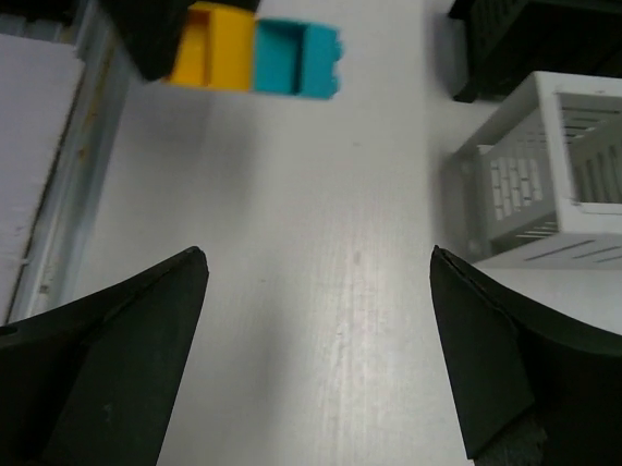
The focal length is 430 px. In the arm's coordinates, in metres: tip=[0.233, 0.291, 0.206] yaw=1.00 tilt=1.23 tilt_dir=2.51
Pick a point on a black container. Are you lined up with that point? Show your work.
Black container: at (595, 9)
Spot straight below the gripper: (284, 314)
Error right in the picture ≈ 0.198 m
Error up in the picture ≈ 0.199 m
Picture right, in the arm's axes = (cos(yaw), sin(yaw)) = (cos(1.00), sin(1.00)) = (0.540, 0.841)
Picture up, in the arm's axes = (-sin(yaw), cos(yaw)) = (-0.841, 0.540)
Move = error right × picture right + error up × picture up = 0.198 × (0.540, 0.841) + 0.199 × (-0.841, 0.540) = (-0.060, 0.274) m
Goal = tip + move = (0.233, 0.291) + (-0.060, 0.274) = (0.173, 0.565) m
Distance to move = √((-0.060)² + 0.274²) = 0.280 m
Lined up (within 0.02 m)? 0.280 ≥ 0.02, so no
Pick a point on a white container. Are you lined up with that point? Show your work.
White container: at (551, 163)
Spot straight below the gripper: (284, 314)
Error right in the picture ≈ 0.147 m
Error up in the picture ≈ 0.078 m
Picture right, in the arm's axes = (cos(yaw), sin(yaw)) = (cos(1.00), sin(1.00)) = (0.540, 0.841)
Picture up, in the arm's axes = (-sin(yaw), cos(yaw)) = (-0.841, 0.540)
Move = error right × picture right + error up × picture up = 0.147 × (0.540, 0.841) + 0.078 × (-0.841, 0.540) = (0.014, 0.166) m
Goal = tip + move = (0.233, 0.291) + (0.014, 0.166) = (0.247, 0.457) m
Distance to move = √(0.014² + 0.166²) = 0.167 m
Lined up (within 0.02 m)? 0.167 ≥ 0.02, so no
